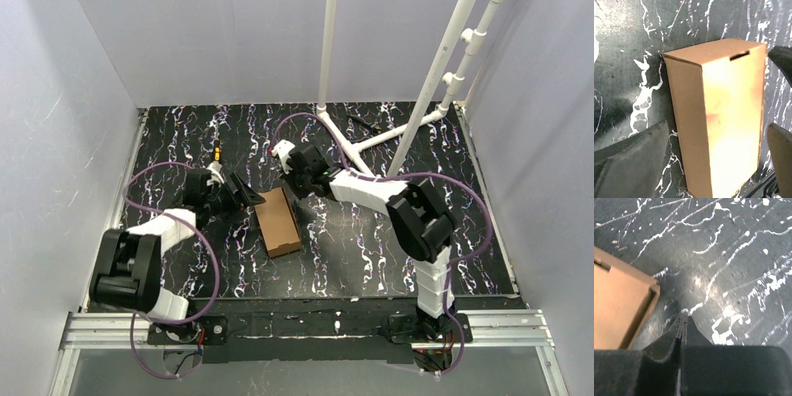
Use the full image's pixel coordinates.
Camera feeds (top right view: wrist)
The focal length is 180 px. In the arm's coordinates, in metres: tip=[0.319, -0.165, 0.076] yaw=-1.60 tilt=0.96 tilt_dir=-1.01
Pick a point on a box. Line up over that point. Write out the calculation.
Box: pixel (717, 119)
Where the gripper would land: (704, 120)
Offset right in the picture ≈ 0.010 m
Offset up in the picture ≈ -0.001 m
Picture right, in the arm's axes = (cos(yaw), sin(yaw)) = (cos(-1.60), sin(-1.60)) = (-0.029, -1.000)
Picture up, in the arm's axes = (-sin(yaw), cos(yaw)) = (1.000, -0.029)
Move = offset right × picture right + offset up × picture up = 0.010 × (-0.029, -1.000) + (-0.001) × (1.000, -0.029) = (-0.001, -0.010) m
New position = tip + move = (0.319, -0.165) + (-0.001, -0.010) = (0.318, -0.175) m
Length of the move = √((-0.001)² + (-0.010)²) = 0.010 m
Lined up before the move (within 0.02 m)? 0.010 < 0.02, so yes
